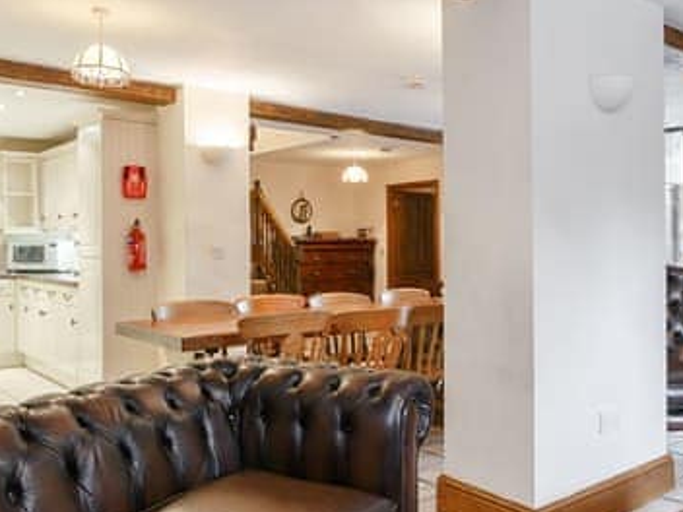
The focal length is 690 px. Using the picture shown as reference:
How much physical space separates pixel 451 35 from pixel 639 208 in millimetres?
1230

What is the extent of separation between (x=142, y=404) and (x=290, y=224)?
26.1 feet

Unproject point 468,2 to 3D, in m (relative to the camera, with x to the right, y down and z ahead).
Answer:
(0.57, -1.12, 2.97)

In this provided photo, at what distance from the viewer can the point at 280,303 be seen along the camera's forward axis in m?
4.81

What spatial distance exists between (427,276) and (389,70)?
5.39m

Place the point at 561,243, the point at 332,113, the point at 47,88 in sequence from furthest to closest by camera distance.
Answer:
1. the point at 332,113
2. the point at 47,88
3. the point at 561,243

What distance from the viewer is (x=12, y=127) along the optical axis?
773cm

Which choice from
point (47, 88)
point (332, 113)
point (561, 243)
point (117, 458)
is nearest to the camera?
point (117, 458)

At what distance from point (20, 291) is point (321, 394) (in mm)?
6355

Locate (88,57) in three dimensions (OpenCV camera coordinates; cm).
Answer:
(-133, -106, 385)

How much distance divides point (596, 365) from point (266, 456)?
59.9 inches

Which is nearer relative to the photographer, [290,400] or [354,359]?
[290,400]

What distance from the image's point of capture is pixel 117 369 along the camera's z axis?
584 centimetres

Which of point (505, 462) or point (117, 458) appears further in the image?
point (505, 462)

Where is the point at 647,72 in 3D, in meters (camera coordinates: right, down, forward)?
(1.50, -0.90, 3.20)

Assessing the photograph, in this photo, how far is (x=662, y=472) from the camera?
3.30m

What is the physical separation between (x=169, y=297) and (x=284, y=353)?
2313 millimetres

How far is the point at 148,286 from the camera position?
597 centimetres

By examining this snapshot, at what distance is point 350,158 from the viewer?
9.61 m

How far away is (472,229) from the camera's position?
3.02m

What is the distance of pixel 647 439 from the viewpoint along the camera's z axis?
325cm

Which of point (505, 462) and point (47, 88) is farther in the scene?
point (47, 88)

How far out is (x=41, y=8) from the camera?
3.84 metres
